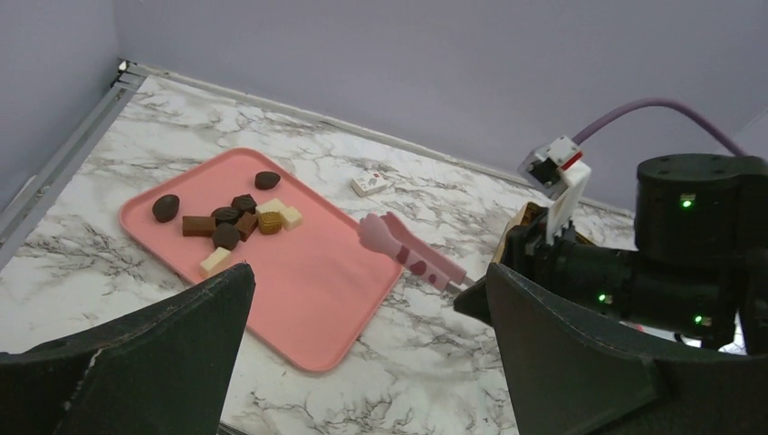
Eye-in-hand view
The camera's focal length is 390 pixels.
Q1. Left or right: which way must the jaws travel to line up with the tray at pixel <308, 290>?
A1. Left.

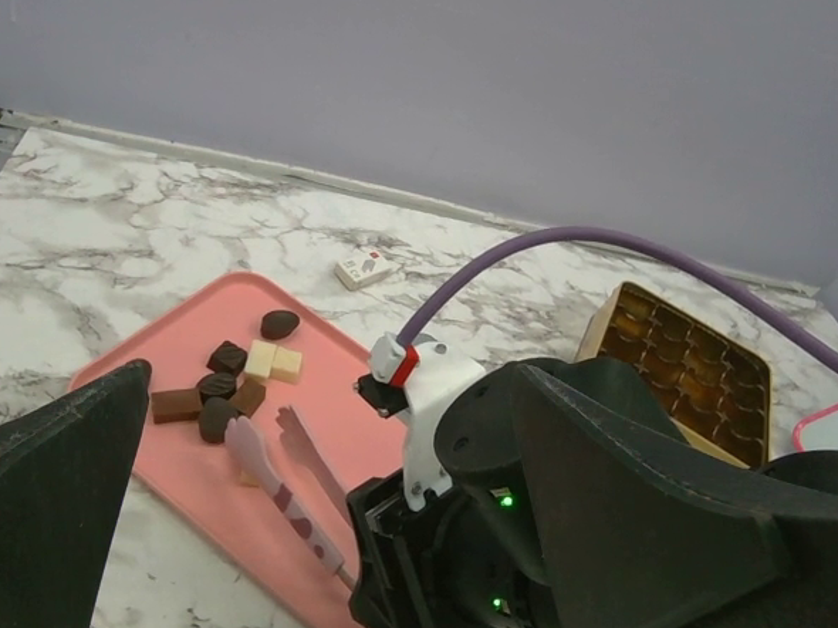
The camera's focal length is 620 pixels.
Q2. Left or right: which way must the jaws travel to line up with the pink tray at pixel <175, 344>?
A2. Left.

